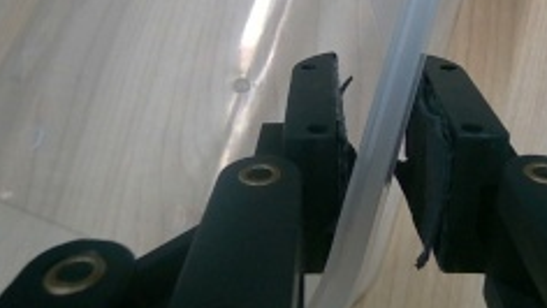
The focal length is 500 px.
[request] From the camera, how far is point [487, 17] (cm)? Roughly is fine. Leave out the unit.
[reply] 17
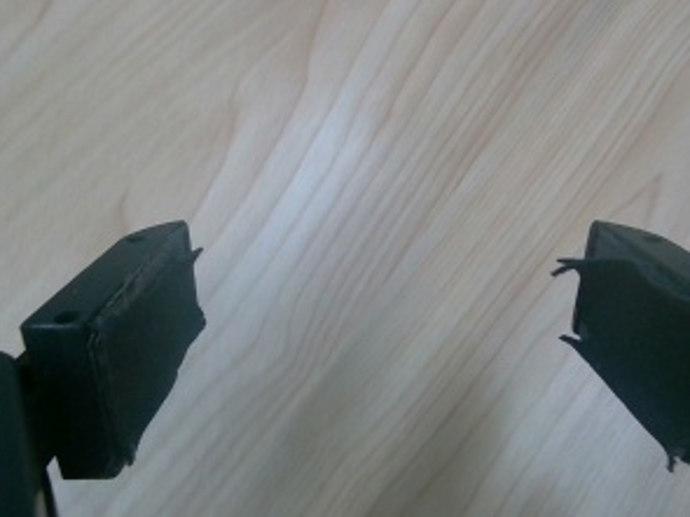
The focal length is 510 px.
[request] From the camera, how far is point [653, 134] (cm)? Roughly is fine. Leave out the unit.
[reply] 16
